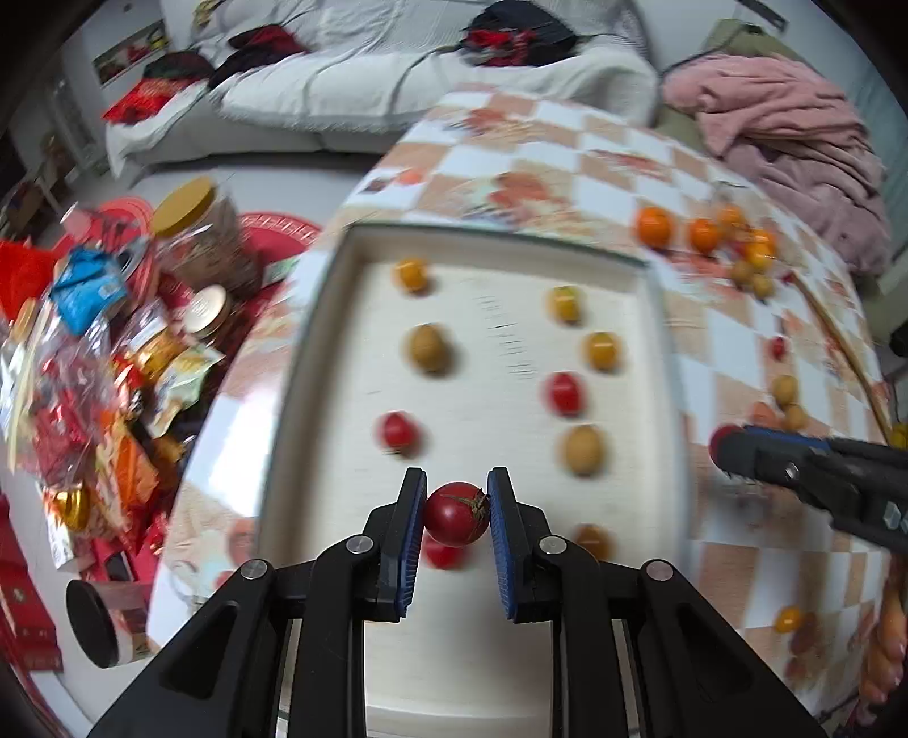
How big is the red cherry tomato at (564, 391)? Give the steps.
Real size ≈ 2.3 cm
Endpoints: (564, 372), (564, 415)
Size in pixels = 415 - 372 = 43 px
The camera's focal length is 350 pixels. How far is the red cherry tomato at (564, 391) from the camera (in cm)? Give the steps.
Distance = focal length × real size / size in pixels = 350 × 2.3 / 43 = 18.7 cm
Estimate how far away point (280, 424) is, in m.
0.154
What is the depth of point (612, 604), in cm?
6.2
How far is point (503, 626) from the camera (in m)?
0.146
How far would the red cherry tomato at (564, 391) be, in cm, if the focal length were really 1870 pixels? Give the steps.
Distance = focal length × real size / size in pixels = 1870 × 2.3 / 43 = 100.0 cm
